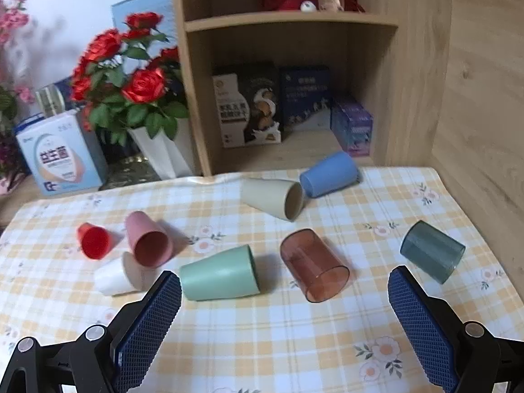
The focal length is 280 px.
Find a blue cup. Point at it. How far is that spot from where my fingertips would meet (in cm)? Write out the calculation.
Where the fingertips would meet: pixel (284, 277), depth ≈ 12.9 cm
Blue cup: pixel (337, 172), depth ≈ 54.3 cm
Forward = object depth - fingertip depth = 54.3 - 12.9 = 41.4 cm
Right of the fingertips ≈ 10.9 cm
Down from the fingertips ≈ -9.3 cm
Total distance = √(forward² + right² + down²) = √(41.4² + 10.9² + (-9.3)²) = 43.8 cm
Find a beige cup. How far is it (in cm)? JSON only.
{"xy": [280, 198], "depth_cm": 47.4}
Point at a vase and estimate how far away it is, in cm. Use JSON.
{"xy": [169, 157], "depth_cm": 58.4}
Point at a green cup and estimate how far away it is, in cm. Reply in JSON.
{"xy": [227, 274], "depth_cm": 35.1}
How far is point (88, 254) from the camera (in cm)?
42.4
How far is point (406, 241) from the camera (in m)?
0.397
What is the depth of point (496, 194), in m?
0.397
